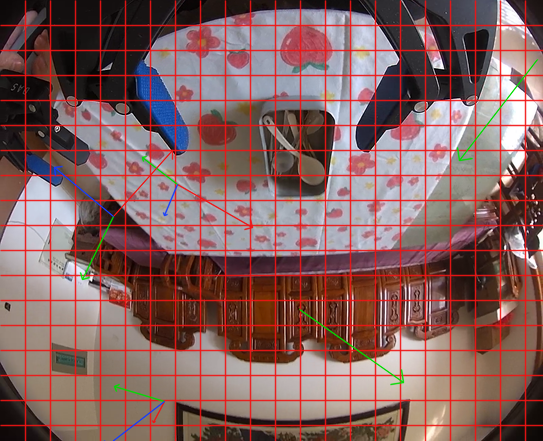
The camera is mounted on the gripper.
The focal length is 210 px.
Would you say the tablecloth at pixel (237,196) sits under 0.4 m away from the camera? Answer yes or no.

no

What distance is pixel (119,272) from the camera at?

1.267 m

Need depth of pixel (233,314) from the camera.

1.336 m

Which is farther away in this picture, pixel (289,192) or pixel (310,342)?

pixel (310,342)

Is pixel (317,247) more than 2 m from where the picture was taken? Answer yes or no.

no

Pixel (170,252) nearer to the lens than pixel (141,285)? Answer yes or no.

yes

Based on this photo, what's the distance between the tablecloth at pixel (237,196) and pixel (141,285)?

1.514 m

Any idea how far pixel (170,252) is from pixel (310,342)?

1.111 m

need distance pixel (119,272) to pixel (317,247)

1.493 m

